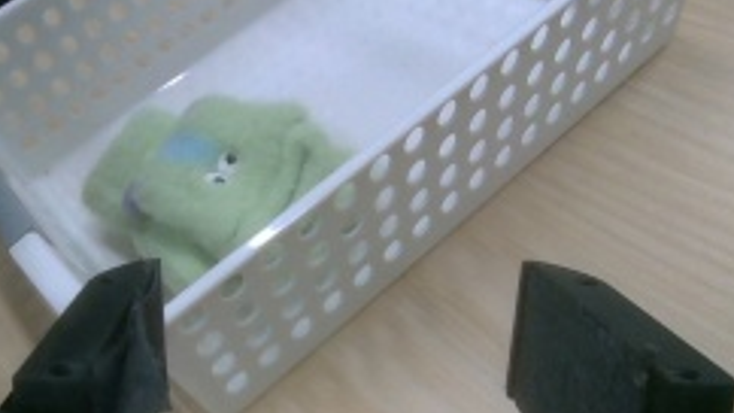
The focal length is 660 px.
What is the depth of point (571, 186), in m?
0.264
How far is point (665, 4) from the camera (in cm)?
26.5
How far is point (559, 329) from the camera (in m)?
0.089
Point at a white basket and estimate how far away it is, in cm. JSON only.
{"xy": [447, 16], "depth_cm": 34.3}
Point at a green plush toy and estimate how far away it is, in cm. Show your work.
Location: (204, 171)
Edge pixels: (127, 232), (281, 103)
Apparent size = √((281 - 127)² + (232 - 103)²) = 201 px
Physical size ≈ 8.3 cm
Distance from the camera = focal length × physical size / apparent size = 660 × 8.3 / 201 = 27.3 cm
